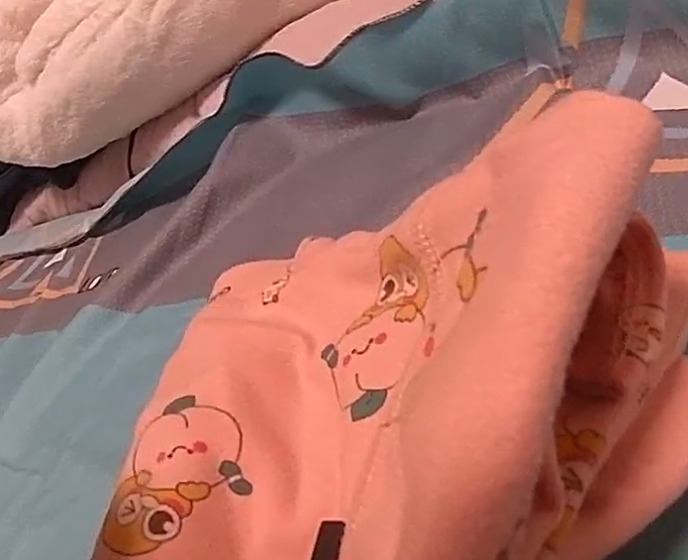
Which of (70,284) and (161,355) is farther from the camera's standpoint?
(70,284)

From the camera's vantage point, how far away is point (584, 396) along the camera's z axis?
0.098 meters

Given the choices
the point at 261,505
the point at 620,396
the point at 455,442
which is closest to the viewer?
the point at 455,442

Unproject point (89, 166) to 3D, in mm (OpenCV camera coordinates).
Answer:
(-263, -125, 590)

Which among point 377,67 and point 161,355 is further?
point 377,67

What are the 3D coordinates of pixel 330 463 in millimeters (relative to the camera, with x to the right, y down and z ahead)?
(-4, 43, 141)

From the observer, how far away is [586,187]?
0.077 metres

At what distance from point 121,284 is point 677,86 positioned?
34.4 centimetres

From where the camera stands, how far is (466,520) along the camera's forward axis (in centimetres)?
6.9

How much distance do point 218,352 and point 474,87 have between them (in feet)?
0.796

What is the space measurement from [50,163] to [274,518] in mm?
504

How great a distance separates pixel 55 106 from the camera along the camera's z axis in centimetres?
46.8

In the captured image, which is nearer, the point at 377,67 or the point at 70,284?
the point at 377,67

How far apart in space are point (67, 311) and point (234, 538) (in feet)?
1.214

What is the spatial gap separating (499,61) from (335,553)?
0.306 meters

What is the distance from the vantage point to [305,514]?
0.453ft

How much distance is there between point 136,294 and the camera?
379 mm

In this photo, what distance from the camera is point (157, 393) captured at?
180mm

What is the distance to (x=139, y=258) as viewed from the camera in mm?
387

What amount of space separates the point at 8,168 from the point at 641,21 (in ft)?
2.064

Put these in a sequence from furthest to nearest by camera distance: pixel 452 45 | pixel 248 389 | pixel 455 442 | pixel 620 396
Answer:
pixel 452 45 > pixel 248 389 > pixel 620 396 > pixel 455 442

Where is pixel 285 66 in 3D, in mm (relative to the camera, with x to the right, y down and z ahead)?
(-40, -138, 378)

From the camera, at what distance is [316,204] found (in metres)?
0.347
